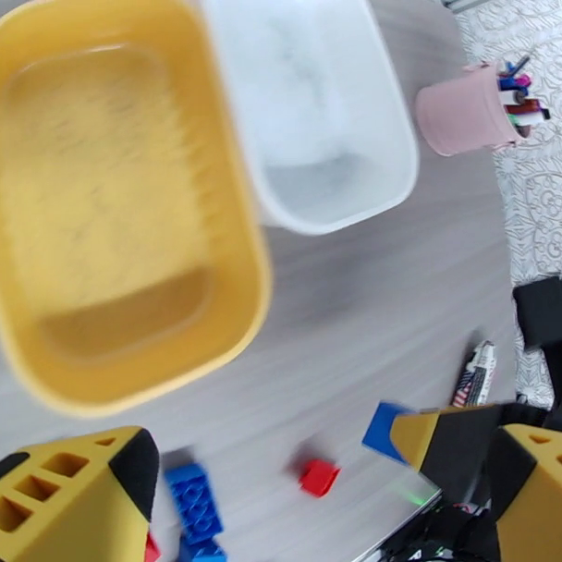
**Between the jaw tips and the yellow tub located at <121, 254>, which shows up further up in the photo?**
The yellow tub located at <121, 254> is further up in the photo.

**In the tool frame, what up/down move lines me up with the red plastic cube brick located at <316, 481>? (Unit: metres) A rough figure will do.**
In the gripper's frame, the vertical correction needed to align with the red plastic cube brick located at <316, 481> is 0.22 metres down.

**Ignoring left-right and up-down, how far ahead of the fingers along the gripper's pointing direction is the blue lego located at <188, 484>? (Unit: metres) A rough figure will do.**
Estimated 0.09 metres.

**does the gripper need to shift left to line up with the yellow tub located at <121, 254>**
yes

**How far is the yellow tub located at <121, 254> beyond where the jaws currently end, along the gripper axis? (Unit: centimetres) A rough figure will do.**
The yellow tub located at <121, 254> is 16 centimetres ahead.

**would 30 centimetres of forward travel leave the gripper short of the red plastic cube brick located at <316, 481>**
no

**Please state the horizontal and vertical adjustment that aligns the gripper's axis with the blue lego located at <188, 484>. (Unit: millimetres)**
In the end effector's frame, pointing the fingers straight at the blue lego located at <188, 484> calls for a shift of 93 millimetres left and 168 millimetres down.

